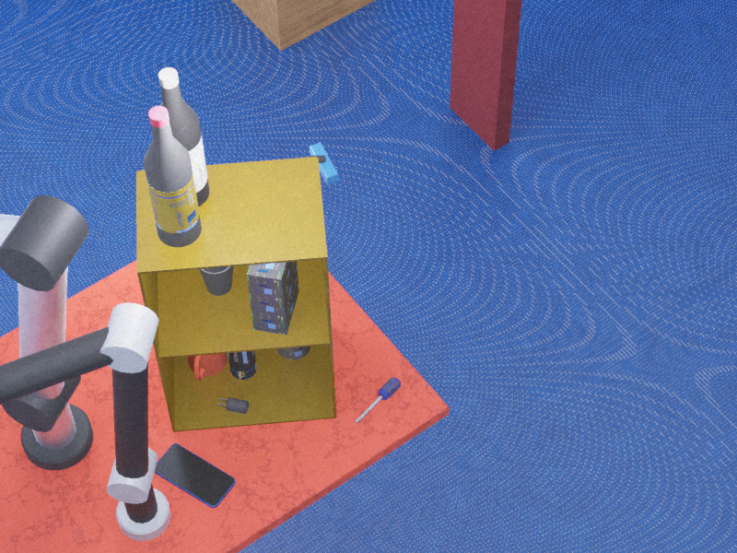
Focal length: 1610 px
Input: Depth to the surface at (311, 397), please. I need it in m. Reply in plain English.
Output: Roughly 3.17m from the viewpoint.
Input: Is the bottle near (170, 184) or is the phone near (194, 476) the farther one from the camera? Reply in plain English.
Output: The phone is farther.
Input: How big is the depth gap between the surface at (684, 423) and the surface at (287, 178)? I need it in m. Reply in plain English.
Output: My estimate is 1.33m.
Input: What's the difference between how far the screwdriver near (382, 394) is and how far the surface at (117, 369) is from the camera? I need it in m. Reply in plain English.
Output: Looks like 0.64m.
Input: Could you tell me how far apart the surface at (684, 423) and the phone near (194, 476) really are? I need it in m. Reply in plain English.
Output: They're about 1.57m apart.
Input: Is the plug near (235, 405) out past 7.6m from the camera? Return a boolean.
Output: False
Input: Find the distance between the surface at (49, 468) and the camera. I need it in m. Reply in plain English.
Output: Depth: 3.08m.
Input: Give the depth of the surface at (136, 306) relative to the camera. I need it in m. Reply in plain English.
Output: Roughly 2.50m.
